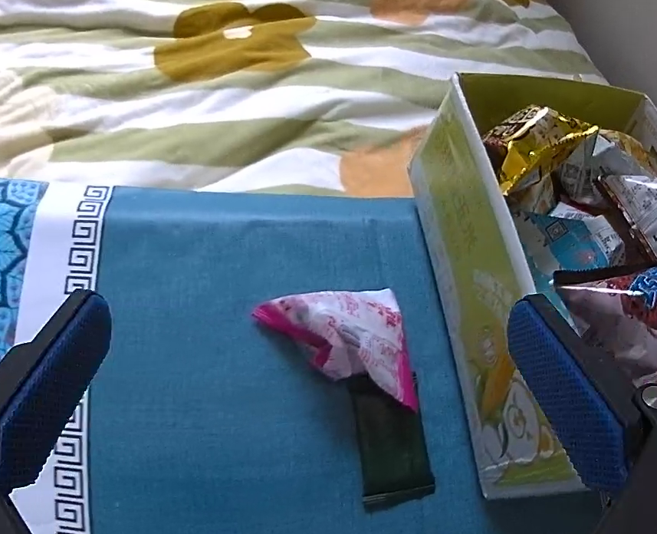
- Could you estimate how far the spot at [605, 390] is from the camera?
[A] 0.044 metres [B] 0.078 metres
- [B]
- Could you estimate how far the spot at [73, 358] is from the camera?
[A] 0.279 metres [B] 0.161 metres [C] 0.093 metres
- [C]
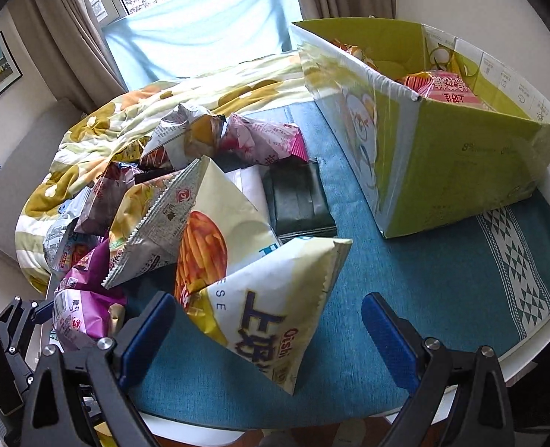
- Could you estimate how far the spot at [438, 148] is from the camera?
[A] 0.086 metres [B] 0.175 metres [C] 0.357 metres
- [A]
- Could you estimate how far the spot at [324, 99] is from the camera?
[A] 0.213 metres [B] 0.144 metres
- [A]
